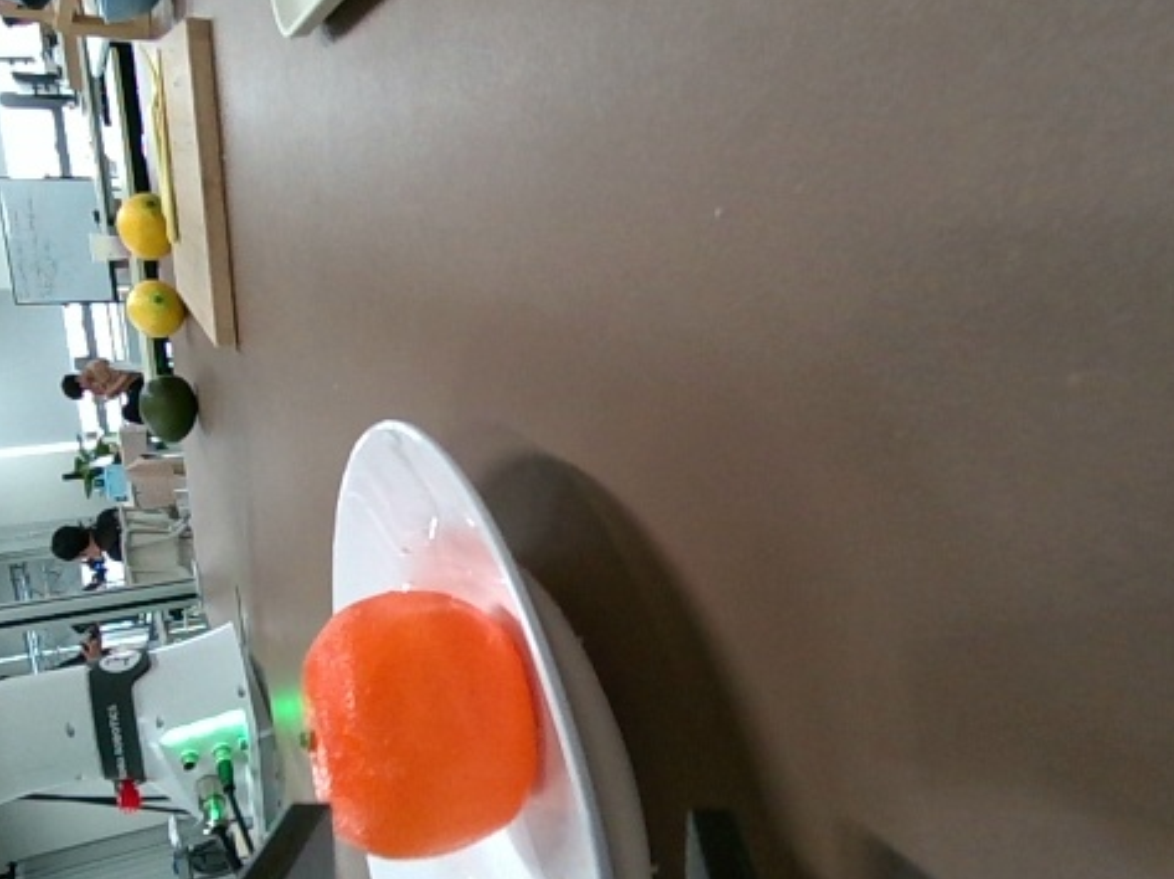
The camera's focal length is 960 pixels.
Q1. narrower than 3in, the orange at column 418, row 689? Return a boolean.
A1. true

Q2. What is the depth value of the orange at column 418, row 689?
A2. 9.7in

